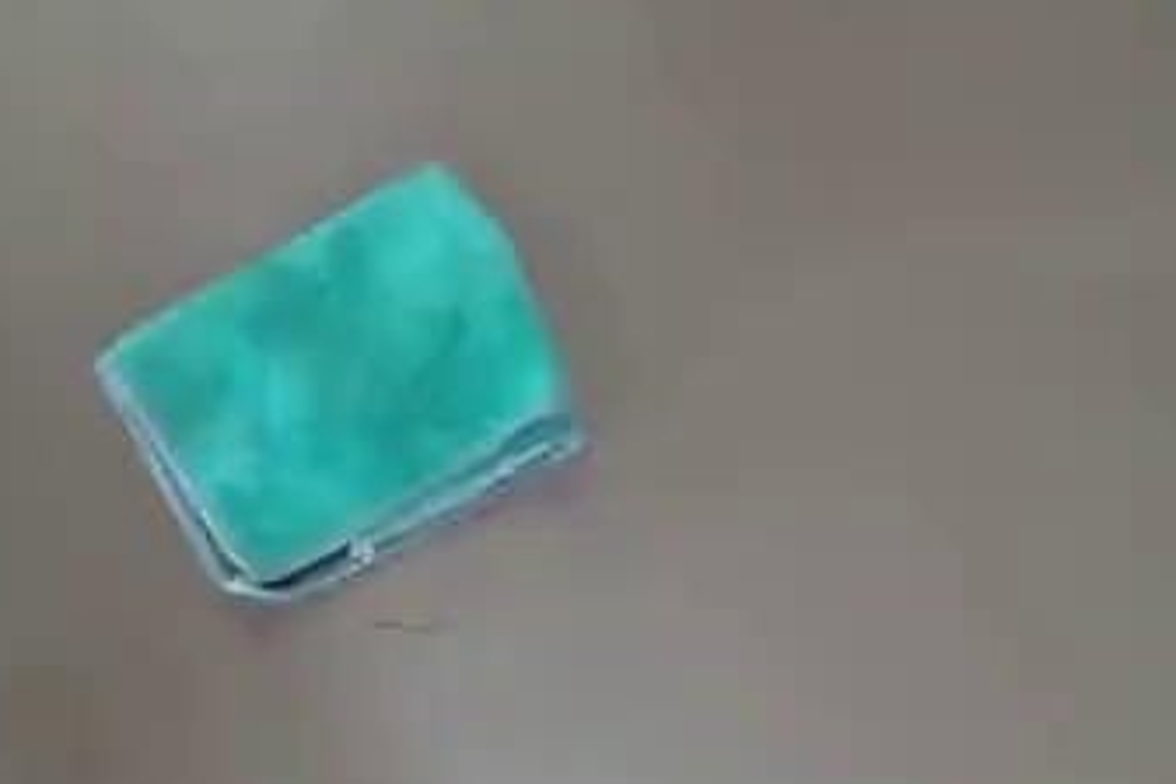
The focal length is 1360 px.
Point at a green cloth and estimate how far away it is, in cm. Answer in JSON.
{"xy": [369, 376], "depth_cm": 48.5}
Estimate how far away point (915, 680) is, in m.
0.48
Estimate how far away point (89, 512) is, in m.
0.49
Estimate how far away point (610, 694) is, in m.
0.48
